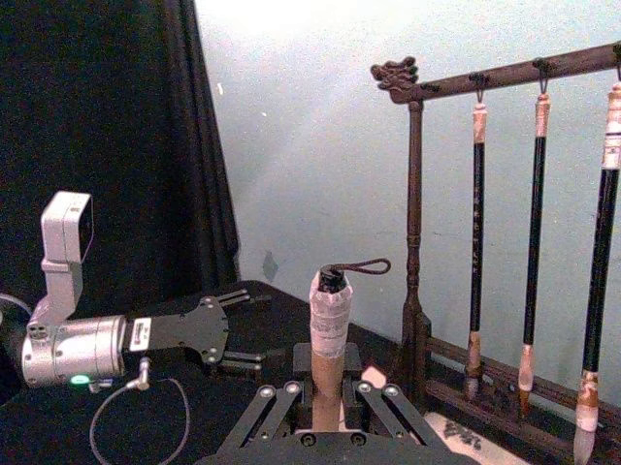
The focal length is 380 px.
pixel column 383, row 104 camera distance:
516 mm
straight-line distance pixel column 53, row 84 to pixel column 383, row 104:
691 mm
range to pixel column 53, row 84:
779 mm
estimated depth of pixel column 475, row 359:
320 mm
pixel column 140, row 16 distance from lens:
852 mm
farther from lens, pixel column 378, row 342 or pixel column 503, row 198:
pixel column 378, row 342
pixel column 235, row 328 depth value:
676 mm
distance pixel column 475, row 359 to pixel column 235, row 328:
451 mm
